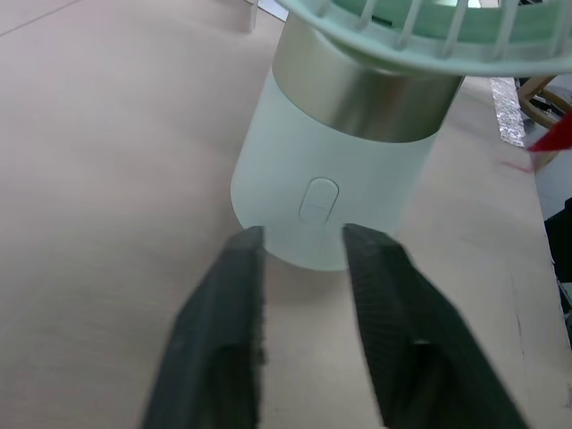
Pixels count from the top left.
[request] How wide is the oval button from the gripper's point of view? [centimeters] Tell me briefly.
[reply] The span of the oval button from edge to edge is 1.1 cm.
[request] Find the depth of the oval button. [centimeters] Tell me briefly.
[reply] The oval button lies at roughly 12.5 cm from the camera.
